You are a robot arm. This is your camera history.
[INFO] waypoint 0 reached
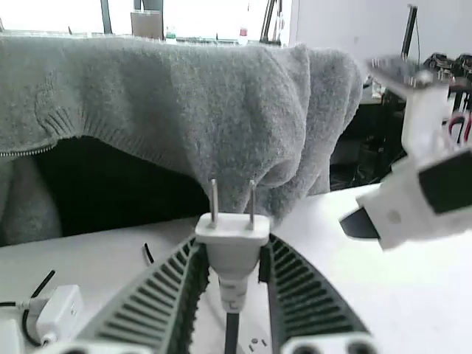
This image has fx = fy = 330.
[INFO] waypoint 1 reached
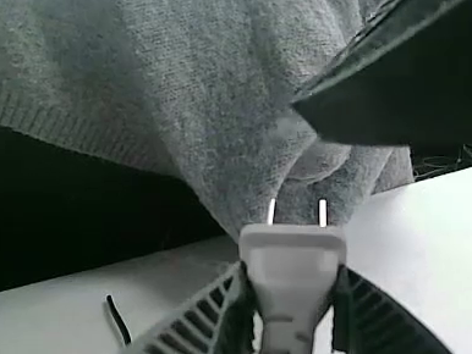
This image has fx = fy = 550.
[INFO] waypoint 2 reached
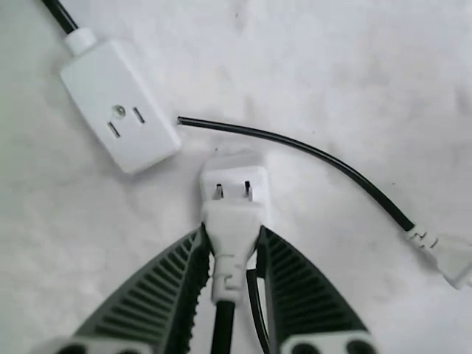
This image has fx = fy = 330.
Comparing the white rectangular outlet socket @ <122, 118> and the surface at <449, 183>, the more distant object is the surface at <449, 183>.
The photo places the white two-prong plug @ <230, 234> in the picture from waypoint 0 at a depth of 12 cm.
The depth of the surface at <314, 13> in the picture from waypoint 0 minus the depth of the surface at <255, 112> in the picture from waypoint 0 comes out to 222 cm.
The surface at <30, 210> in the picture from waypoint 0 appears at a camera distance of 41 cm.
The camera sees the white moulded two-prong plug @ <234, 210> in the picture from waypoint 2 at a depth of 12 cm.
